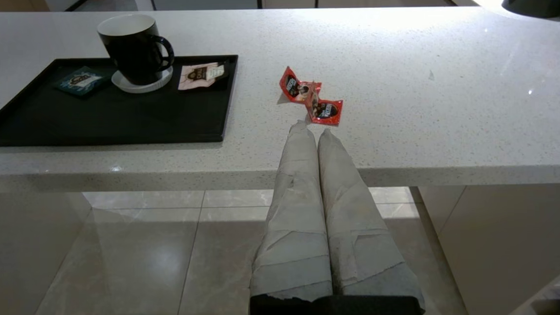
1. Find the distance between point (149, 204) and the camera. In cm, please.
149.2
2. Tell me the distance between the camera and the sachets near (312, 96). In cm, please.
49.4
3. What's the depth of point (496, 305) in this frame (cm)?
86.7
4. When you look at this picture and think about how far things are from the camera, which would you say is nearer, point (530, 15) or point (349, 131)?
point (349, 131)
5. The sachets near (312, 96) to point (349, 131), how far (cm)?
8.8
